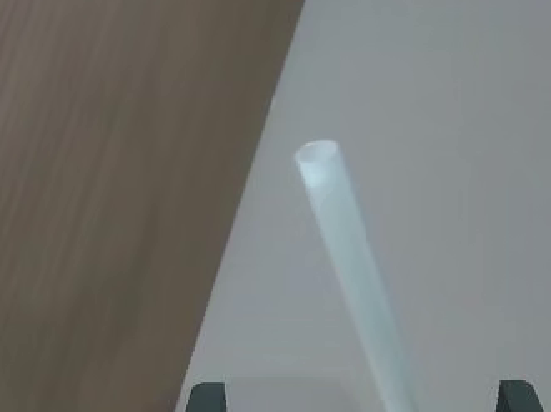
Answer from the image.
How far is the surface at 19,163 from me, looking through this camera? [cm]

Maybe 52 centimeters.

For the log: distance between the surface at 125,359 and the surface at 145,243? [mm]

Around 133 millimeters, point to point.

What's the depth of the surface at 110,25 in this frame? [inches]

23 inches from the camera.

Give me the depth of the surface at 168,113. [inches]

Roughly 27 inches from the viewpoint.

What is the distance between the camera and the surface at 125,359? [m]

It's about 0.73 meters away.

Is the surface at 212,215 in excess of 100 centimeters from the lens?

no

